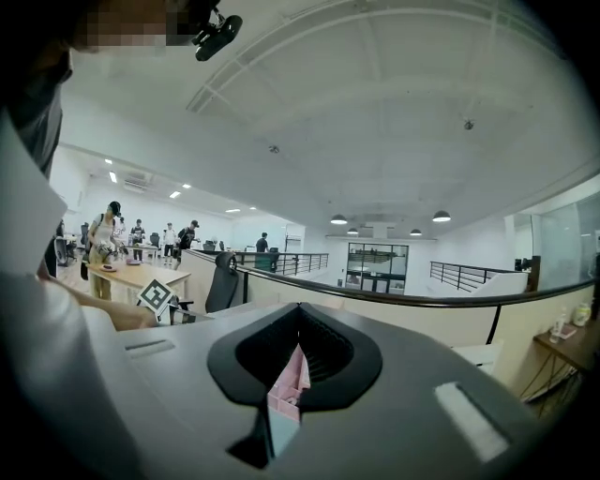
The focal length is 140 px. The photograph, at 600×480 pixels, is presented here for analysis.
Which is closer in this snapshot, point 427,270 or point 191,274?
point 191,274

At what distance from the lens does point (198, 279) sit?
1.612m

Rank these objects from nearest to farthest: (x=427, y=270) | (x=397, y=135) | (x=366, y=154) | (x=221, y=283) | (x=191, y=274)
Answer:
(x=221, y=283) → (x=191, y=274) → (x=397, y=135) → (x=366, y=154) → (x=427, y=270)

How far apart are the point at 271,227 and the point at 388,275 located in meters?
5.550

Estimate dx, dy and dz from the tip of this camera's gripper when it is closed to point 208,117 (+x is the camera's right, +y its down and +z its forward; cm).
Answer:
(-174.5, -229.0, 184.0)

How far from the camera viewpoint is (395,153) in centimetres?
272.1

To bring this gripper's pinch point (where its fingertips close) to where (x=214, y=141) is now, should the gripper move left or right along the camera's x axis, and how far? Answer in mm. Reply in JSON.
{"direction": "left", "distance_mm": 1695}

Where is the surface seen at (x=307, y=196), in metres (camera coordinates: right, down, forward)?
(0.281, -1.462, 5.248)

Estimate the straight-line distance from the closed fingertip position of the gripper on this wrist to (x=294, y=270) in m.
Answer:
5.198

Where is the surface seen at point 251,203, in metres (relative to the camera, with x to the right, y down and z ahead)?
(-1.233, -0.784, 3.425)

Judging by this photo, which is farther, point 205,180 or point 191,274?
point 205,180

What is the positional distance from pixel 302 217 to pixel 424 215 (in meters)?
5.411

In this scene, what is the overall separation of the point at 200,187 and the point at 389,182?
5.013 metres

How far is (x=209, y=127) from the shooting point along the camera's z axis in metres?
2.045

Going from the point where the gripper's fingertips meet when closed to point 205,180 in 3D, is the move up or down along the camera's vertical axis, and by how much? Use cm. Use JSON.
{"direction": "up", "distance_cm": 112.3}

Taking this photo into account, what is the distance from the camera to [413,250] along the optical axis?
5277 mm

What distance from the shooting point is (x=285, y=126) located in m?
2.521

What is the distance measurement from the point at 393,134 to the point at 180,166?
13.530 feet

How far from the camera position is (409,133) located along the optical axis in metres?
2.065

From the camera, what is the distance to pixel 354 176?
401.4cm

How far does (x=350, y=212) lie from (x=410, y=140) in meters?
4.170

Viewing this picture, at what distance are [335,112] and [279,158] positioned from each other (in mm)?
2005

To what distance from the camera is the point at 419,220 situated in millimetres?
5211

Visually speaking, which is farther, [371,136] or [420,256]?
[420,256]

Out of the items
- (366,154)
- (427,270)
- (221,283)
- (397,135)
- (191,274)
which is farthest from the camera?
(427,270)

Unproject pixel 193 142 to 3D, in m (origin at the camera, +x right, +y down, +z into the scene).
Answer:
(-1.945, -1.674, 1.939)

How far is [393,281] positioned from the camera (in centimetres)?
552.0
